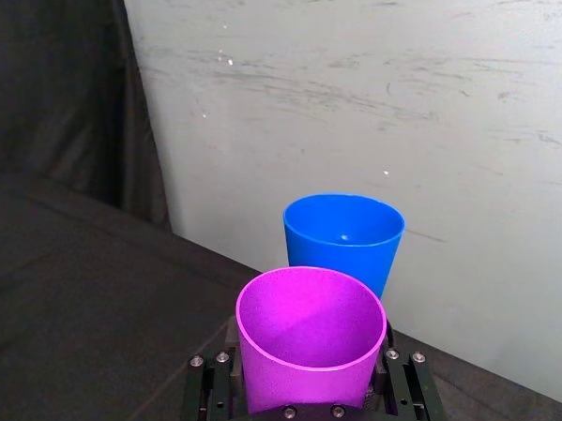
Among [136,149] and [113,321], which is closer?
[113,321]

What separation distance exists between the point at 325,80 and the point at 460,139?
0.222 meters

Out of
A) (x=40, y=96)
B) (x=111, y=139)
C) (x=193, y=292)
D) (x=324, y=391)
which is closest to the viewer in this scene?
(x=324, y=391)

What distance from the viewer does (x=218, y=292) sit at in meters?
0.407

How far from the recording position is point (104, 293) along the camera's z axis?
40.3 cm

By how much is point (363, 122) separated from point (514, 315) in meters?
0.373

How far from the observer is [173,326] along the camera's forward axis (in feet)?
1.186

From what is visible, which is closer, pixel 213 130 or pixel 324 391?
pixel 324 391

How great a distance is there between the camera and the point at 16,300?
391mm

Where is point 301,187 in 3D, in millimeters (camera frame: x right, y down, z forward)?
(39, -43, 706)

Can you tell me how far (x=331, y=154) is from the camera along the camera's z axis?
635 mm

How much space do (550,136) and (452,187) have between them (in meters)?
0.132

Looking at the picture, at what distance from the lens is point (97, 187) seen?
81.5cm

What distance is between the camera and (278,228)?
2.593 feet

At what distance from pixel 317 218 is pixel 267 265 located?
0.659 metres

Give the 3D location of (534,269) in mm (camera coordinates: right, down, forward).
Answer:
(353, 83, 515)

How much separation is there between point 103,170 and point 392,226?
0.776 m

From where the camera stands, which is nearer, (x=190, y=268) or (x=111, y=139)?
(x=190, y=268)

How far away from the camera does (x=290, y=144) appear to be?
679 mm

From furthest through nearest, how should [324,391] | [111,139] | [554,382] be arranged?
[111,139], [554,382], [324,391]

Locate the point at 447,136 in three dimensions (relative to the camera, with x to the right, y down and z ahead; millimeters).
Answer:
(230, -103, 511)

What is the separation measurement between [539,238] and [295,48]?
0.453 m

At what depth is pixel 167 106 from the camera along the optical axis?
841mm
